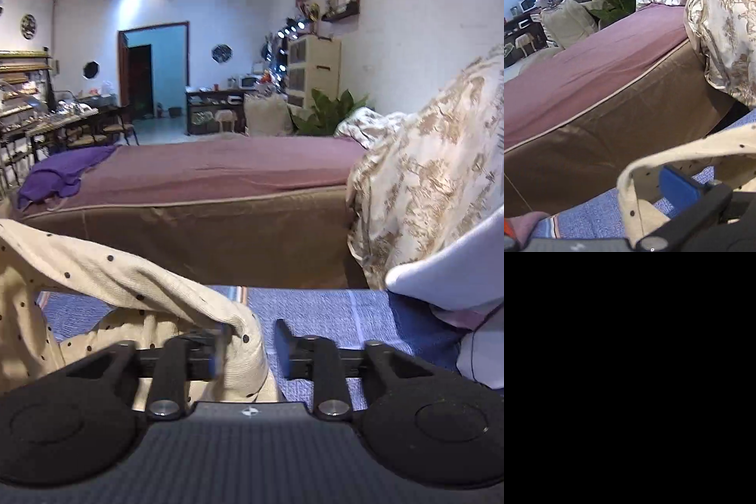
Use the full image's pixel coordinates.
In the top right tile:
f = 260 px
Input: Which one is closer to the lens, the blue plaid bedspread near column 592, row 215 or pixel column 706, row 204, in this image?
Output: pixel column 706, row 204
Input: Pixel column 629, row 22 is how far from the camera? No need to be exact.
Output: approx. 133 cm
Input: quick q: pixel column 724, row 94 farther from cam than pixel column 611, row 141? Reply YES or NO.
Output: YES
Input: What distance is pixel column 697, row 152 from the camera at? No need to be exact.
Output: approx. 17 cm
Input: What's the depth of pixel column 700, row 215 in this frame? No need to be exact.
Output: approx. 8 cm
Input: Say the depth of pixel column 581, row 62. No need to be exact.
Output: approx. 104 cm
Input: How far apart are the blue plaid bedspread near column 592, row 215 and pixel column 724, row 94 in real space, point to point? No need to be exact.
Output: approx. 93 cm
